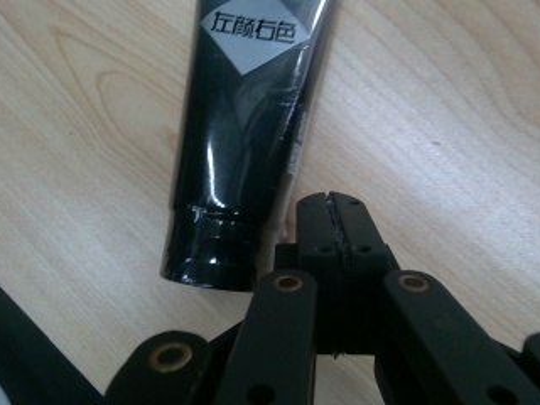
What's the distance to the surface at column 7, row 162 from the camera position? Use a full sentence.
From the lens, the surface at column 7, row 162 is about 17.2 cm away.
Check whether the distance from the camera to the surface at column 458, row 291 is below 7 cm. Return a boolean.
false
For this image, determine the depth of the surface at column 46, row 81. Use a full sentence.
In camera coordinates, the surface at column 46, row 81 has a depth of 16.9 cm.
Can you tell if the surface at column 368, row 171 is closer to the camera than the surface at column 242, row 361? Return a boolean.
false
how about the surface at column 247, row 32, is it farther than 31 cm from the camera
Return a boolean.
false
